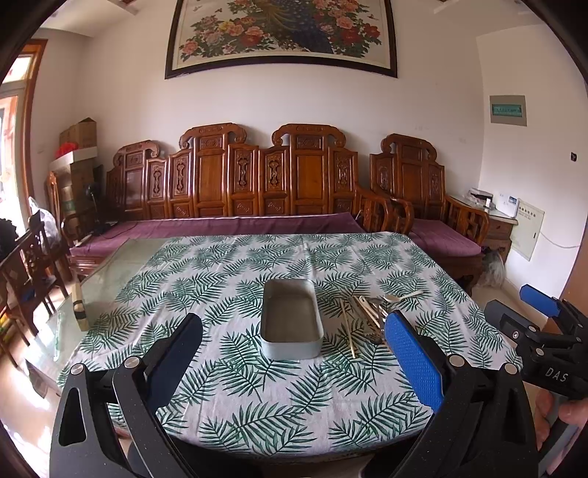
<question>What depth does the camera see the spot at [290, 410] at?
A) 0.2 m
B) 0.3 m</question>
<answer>B</answer>
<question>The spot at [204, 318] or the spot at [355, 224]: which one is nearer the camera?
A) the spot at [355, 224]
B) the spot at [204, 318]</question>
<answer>B</answer>
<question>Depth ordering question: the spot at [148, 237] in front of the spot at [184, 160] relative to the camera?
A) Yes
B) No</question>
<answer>A</answer>
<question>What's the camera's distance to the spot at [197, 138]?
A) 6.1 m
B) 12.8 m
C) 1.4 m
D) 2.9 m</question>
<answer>C</answer>
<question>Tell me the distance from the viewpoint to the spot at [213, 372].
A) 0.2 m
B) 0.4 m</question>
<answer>B</answer>
